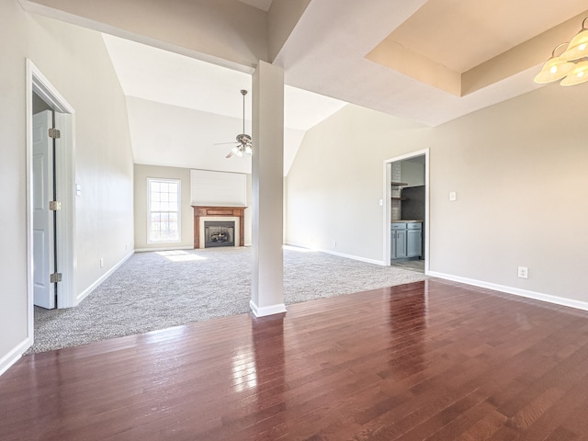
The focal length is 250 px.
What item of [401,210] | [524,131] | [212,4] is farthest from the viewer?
[401,210]

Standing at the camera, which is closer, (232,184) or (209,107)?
(209,107)

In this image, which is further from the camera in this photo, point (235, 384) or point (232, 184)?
point (232, 184)

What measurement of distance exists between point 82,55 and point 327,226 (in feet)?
17.7

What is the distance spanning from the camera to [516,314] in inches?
96.8

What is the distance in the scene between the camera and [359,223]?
18.0 feet

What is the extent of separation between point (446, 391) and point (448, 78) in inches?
132

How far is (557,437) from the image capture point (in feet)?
3.55

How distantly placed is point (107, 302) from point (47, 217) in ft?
3.51

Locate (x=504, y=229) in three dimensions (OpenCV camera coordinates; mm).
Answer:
(2744, 114, 3229)

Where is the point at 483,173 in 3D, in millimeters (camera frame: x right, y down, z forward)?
(2626, -655, 3434)

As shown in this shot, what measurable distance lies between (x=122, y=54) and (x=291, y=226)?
603cm

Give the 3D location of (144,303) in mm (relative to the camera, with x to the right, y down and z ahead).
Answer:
(-1656, 922, 2752)

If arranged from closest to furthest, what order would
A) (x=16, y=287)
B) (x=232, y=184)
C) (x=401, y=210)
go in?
(x=16, y=287), (x=401, y=210), (x=232, y=184)

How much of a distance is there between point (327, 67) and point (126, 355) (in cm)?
305

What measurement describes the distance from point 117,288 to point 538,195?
17.7 ft

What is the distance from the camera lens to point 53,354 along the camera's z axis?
1.74 metres

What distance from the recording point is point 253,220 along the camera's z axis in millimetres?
2592

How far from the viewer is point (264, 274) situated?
248cm

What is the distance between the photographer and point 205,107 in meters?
5.89

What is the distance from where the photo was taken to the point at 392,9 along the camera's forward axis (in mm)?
1819

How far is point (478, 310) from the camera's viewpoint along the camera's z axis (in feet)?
8.46

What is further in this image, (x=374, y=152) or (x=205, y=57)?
(x=374, y=152)
